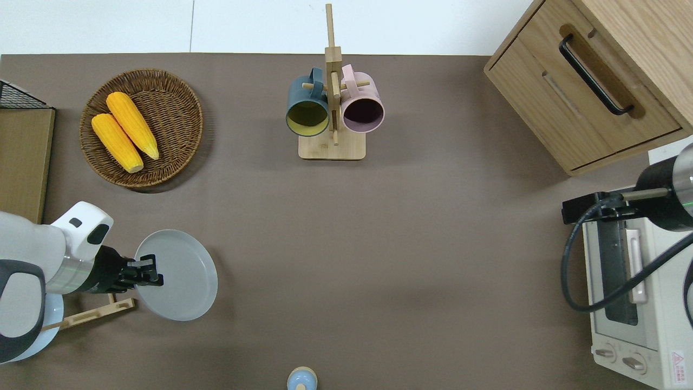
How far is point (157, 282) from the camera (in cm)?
69.3
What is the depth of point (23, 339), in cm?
41.3
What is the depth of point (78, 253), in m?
0.507
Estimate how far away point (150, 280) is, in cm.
67.6
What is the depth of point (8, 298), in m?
0.403
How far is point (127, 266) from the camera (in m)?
0.596
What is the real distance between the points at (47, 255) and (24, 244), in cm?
3.4
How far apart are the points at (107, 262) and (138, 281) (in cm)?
8.7
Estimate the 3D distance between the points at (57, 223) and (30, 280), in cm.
12.4
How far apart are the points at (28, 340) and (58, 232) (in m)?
0.140
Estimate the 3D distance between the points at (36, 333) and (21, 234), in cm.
11.6
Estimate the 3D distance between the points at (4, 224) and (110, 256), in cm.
15.8
